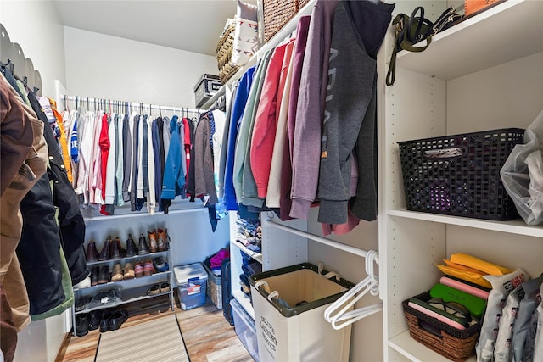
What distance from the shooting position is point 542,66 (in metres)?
0.72

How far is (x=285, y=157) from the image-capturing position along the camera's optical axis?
0.85 metres

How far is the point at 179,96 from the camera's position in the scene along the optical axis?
2.72 metres

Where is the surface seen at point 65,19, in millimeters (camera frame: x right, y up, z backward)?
(-1811, 1419, -2154)

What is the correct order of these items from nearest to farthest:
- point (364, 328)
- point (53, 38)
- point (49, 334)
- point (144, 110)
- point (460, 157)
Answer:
point (460, 157) → point (364, 328) → point (49, 334) → point (53, 38) → point (144, 110)

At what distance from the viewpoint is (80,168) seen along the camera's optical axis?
1.78 m

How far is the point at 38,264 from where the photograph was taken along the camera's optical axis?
0.69 metres

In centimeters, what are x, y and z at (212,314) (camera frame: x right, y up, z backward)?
(-55, -124, -227)

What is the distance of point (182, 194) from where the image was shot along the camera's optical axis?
2.02 m

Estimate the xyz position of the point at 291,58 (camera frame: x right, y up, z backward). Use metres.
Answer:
(0.07, 0.45, -0.89)

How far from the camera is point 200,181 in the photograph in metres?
1.78

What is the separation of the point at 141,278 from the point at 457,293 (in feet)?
8.52

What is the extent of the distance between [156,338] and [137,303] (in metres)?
0.64

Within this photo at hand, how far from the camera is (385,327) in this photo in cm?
83

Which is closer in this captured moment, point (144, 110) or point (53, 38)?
point (53, 38)

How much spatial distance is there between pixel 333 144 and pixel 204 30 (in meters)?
2.30

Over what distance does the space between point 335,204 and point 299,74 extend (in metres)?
0.44

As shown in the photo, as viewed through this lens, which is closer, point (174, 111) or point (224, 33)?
point (224, 33)

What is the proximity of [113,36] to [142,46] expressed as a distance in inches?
10.3

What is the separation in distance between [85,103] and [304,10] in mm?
2060

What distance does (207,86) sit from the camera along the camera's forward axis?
2.38 metres

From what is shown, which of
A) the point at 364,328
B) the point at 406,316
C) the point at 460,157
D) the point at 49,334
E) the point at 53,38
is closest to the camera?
the point at 460,157

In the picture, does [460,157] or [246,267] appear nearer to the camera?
[460,157]
